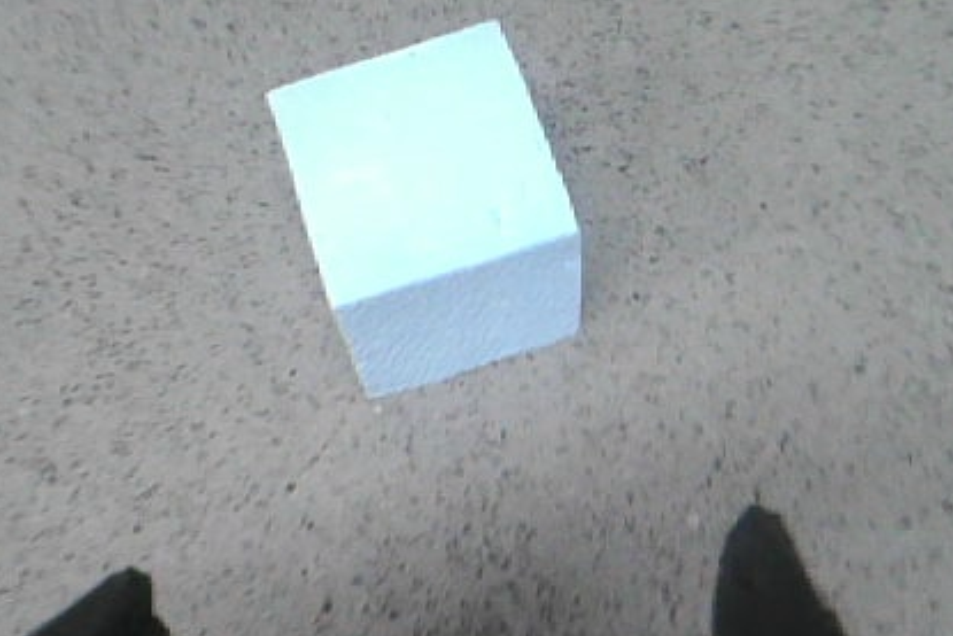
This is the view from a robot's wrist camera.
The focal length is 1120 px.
**Confirm or deny: the block at 435,205 is wider than 0.036 m.**
Yes.

**Looking at this photo, what's the depth of the block at 435,205? Report lengths in m. Roughly is fine.**
~0.25 m.

